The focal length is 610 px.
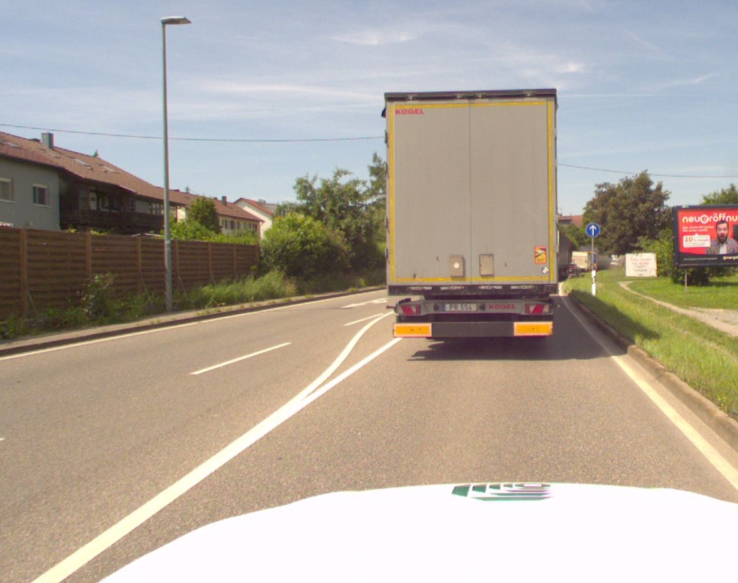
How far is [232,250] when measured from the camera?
2295cm

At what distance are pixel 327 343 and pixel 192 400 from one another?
4.31m

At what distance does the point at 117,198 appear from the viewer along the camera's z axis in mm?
48899

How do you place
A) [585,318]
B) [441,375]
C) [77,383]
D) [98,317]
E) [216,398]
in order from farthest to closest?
[98,317] → [585,318] → [77,383] → [441,375] → [216,398]

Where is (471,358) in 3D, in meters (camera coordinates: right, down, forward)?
(1.59, 0.99, 9.04)

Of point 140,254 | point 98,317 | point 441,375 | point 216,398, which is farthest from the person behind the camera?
point 140,254

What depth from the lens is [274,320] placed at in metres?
16.2

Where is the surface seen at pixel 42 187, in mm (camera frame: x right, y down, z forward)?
(-19170, -6412, 41625)

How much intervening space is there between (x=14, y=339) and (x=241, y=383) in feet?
22.0

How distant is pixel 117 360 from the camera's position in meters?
10.6

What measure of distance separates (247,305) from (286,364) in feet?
36.2

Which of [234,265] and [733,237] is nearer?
[234,265]

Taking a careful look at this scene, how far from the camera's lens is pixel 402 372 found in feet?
27.3

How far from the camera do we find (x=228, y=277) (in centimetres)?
2264

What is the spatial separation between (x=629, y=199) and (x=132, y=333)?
43286 millimetres

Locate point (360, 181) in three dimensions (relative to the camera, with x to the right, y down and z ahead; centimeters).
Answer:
(-18, -596, 3357)

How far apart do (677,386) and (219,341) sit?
8.71 metres

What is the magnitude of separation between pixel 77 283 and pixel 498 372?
431 inches

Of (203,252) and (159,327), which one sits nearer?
(159,327)

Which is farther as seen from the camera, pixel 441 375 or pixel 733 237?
pixel 733 237

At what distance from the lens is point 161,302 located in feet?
60.4

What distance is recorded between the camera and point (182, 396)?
24.5ft

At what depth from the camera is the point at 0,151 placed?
3844 centimetres
